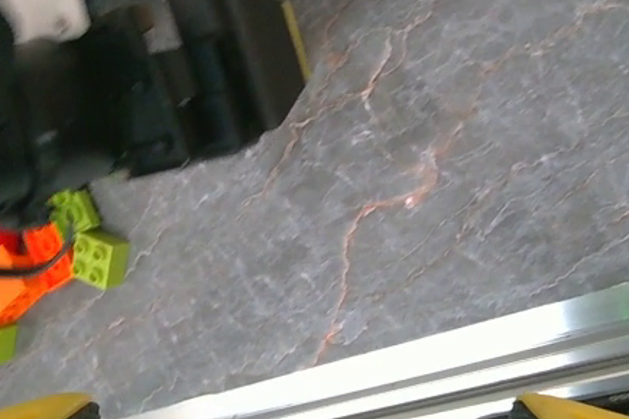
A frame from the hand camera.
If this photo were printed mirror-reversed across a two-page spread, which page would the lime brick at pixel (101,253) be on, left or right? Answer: right
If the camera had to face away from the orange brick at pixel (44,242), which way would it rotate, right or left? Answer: right
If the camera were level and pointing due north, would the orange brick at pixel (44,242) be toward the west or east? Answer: west
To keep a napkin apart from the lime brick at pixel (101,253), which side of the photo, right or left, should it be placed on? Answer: right
